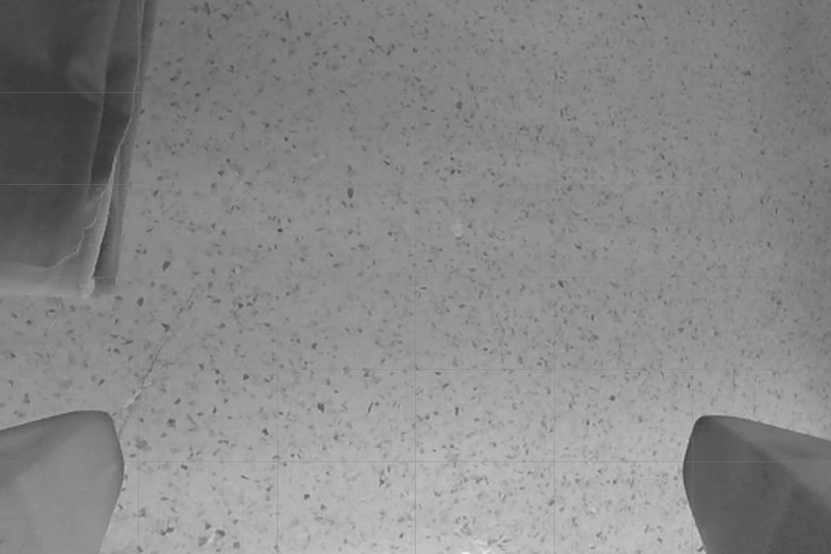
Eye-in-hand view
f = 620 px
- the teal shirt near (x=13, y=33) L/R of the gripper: left
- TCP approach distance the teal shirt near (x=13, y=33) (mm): 130
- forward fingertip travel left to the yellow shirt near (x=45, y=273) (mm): 114
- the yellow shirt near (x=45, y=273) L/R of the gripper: left
